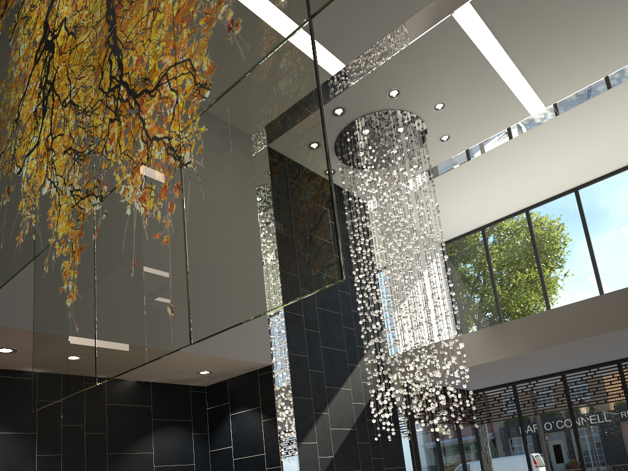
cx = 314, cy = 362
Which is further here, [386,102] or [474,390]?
[474,390]

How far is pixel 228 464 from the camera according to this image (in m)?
6.66

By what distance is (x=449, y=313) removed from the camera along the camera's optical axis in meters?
10.4

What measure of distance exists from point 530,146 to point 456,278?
312 cm

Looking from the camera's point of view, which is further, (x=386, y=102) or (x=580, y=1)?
(x=386, y=102)

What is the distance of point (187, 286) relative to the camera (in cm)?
125

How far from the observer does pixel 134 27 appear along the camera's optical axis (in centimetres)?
158

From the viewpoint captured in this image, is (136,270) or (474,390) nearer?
(136,270)

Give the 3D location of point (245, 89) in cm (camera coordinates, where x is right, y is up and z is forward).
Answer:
(-15, 61, 118)

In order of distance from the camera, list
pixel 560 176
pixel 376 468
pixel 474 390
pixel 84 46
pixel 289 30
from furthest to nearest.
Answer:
1. pixel 474 390
2. pixel 560 176
3. pixel 376 468
4. pixel 84 46
5. pixel 289 30

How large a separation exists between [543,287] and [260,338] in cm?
580

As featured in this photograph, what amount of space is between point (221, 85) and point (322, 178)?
18.1 inches

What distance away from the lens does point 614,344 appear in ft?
24.2

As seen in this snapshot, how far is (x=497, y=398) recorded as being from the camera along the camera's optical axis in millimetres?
9835

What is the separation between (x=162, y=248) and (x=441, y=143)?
7276mm

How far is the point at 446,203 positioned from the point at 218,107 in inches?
346

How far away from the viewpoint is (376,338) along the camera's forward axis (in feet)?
21.0

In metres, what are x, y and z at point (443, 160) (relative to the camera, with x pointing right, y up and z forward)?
(1.98, 3.08, 8.07)

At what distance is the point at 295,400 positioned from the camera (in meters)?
6.48

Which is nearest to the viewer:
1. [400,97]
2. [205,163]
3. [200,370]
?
[205,163]

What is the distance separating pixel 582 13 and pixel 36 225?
6308 mm

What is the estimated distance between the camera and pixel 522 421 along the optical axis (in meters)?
9.48

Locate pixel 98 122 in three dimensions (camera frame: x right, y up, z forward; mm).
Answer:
(-683, 761, 1675)
